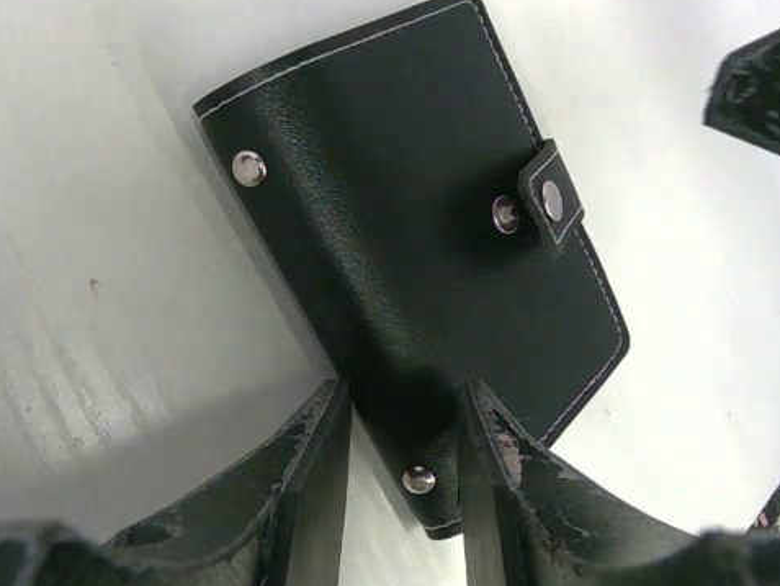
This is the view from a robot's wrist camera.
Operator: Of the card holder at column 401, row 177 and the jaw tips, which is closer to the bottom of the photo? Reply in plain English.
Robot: The jaw tips are closer to the bottom edge than the card holder at column 401, row 177.
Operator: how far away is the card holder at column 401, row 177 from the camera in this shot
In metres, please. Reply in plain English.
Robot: The depth is 0.153 metres.
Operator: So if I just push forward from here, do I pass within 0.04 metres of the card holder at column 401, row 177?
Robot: yep
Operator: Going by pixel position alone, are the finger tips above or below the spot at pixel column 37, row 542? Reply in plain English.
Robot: In the 2D image, the finger tips are above the spot at pixel column 37, row 542.
